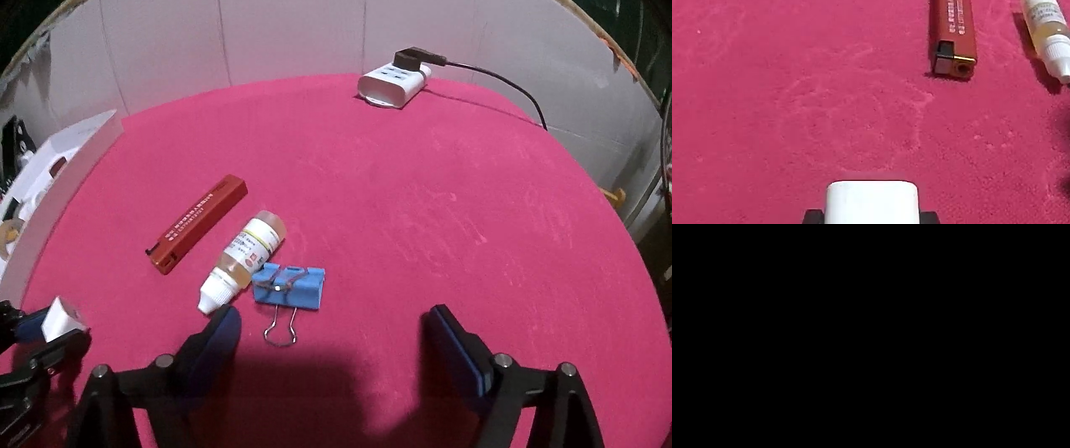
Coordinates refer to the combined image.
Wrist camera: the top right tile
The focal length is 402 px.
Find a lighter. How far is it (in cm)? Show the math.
Pixel: (951, 23)
Endpoints: (929, 23), (973, 23)
Span in the image = 973 - 929 = 44 px
Physical span: about 2.0 cm
Depth = focal length * physical span / span in the image = 402 * 2.0 / 44 = 18.3 cm
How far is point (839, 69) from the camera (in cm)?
17.1
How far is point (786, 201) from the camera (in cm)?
13.2
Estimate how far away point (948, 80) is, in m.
0.170
